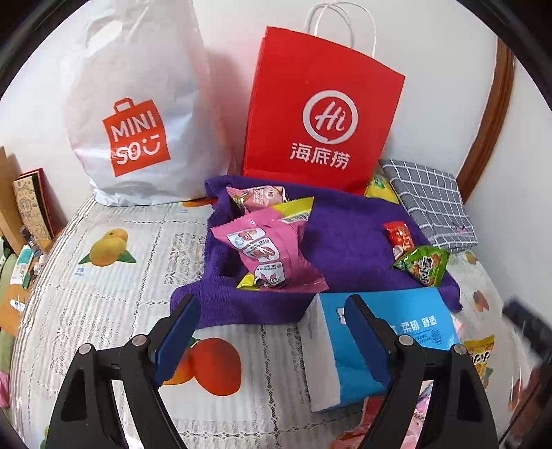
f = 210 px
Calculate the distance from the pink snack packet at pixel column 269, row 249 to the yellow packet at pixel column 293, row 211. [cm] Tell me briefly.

Best guess: 5.2 centimetres.

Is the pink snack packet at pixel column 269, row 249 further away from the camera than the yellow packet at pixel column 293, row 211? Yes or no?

No.

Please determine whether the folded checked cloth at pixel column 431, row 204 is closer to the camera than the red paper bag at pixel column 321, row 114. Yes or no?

No.

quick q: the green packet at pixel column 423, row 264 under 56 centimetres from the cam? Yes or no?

Yes.

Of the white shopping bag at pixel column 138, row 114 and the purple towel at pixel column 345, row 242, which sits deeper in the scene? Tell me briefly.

My answer is the purple towel.

